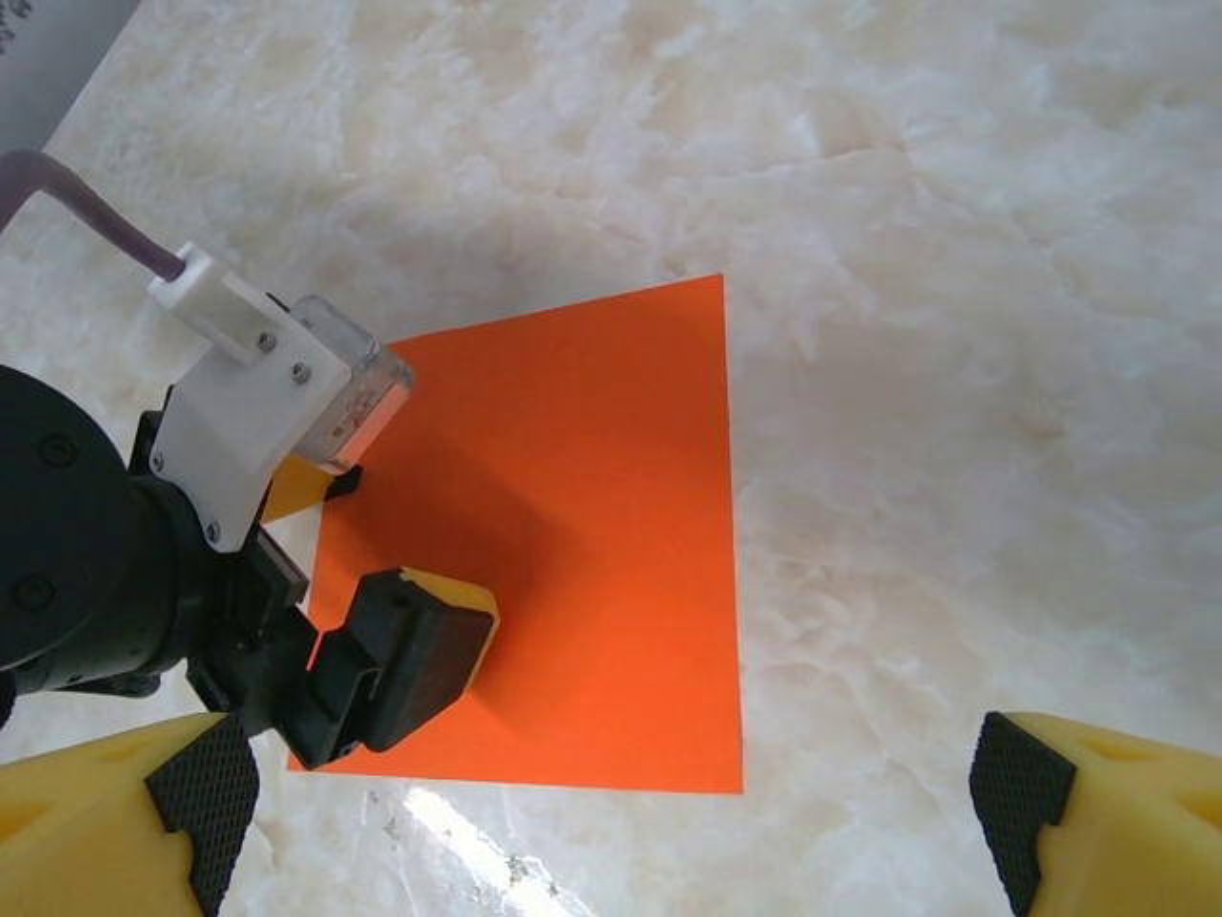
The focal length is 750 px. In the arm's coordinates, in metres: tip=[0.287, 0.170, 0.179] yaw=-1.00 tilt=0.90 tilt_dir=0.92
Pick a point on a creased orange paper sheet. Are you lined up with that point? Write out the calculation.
Creased orange paper sheet: pixel (548, 469)
Spot straight below the gripper: (823, 756)
Error right in the picture ≈ -0.098 m
Error up in the picture ≈ 0.113 m
Picture right, in the arm's axes = (cos(yaw), sin(yaw)) = (cos(-1.00), sin(-1.00)) = (0.540, -0.841)
Picture up, in the arm's axes = (-sin(yaw), cos(yaw)) = (0.841, 0.540)
Move = error right × picture right + error up × picture up = -0.098 × (0.540, -0.841) + 0.113 × (0.841, 0.540) = (0.042, 0.143) m
New position = tip + move = (0.287, 0.170) + (0.042, 0.143) = (0.329, 0.313) m
Length of the move = √(0.042² + 0.143²) = 0.149 m
Lined up (within 0.02 m)? 0.149 ≥ 0.02, so no
